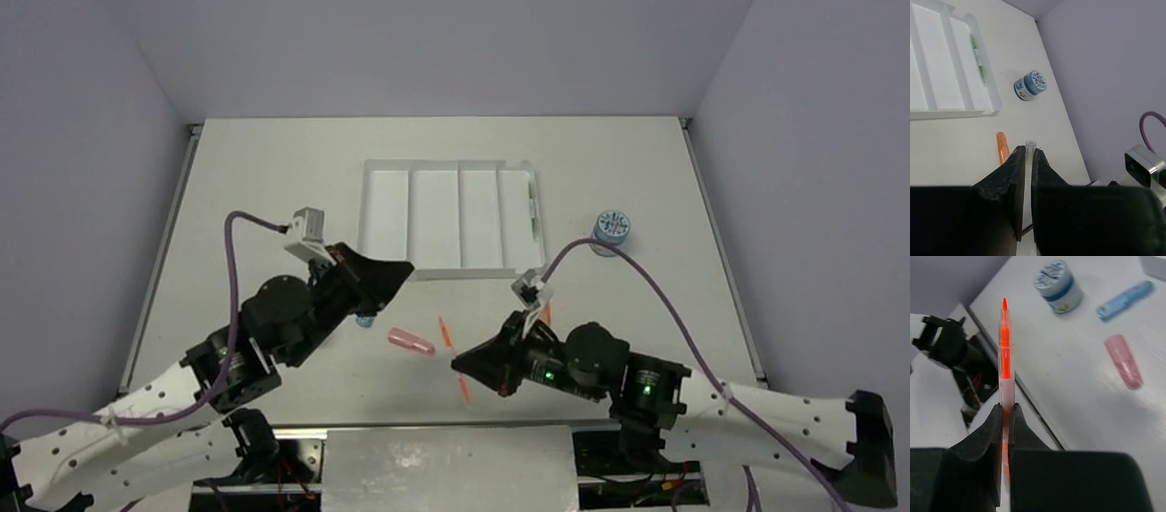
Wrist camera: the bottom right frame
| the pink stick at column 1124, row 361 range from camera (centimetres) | 30.2 |
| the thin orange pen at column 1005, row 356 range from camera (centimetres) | 13.0 |
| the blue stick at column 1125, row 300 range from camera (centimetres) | 33.6 |
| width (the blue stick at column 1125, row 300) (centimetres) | 2.5 |
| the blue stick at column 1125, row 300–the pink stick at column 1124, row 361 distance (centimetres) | 10.5 |
